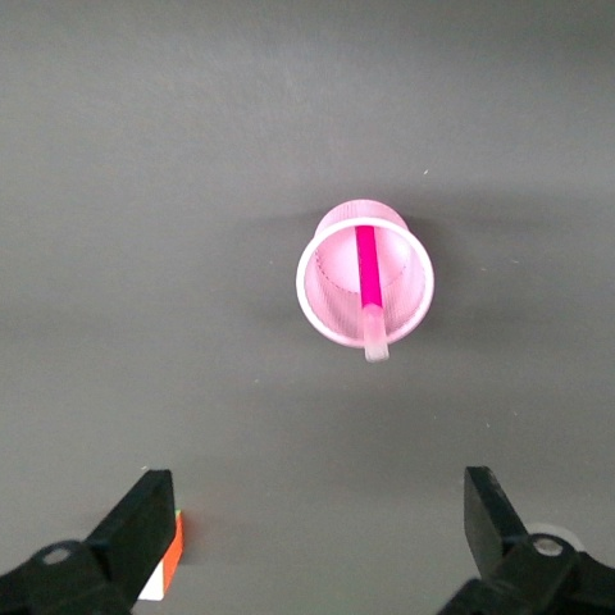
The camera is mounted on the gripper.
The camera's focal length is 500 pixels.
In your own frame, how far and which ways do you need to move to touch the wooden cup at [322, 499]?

I can't see the wooden cup here.

